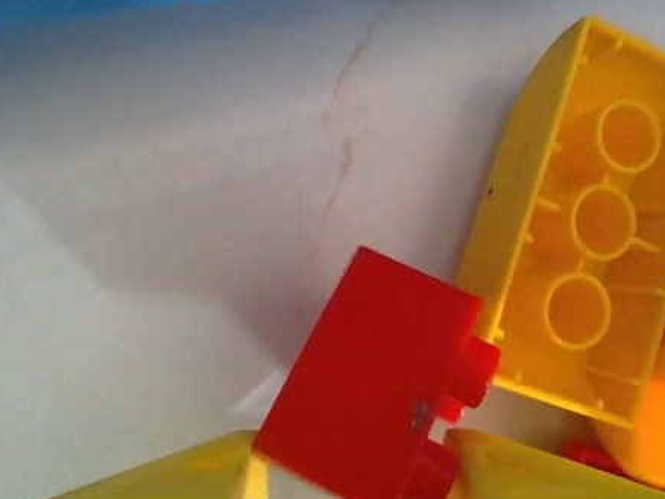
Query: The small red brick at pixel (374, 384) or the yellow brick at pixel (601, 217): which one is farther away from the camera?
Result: The yellow brick.
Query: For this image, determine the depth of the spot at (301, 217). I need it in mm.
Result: 111 mm.
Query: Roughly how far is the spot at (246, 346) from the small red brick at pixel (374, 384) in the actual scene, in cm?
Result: 3.6 cm.
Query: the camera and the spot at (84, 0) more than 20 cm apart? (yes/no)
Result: No.
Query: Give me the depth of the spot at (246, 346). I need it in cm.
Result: 10.9 cm.
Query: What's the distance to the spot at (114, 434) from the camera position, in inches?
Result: 4.1 in.
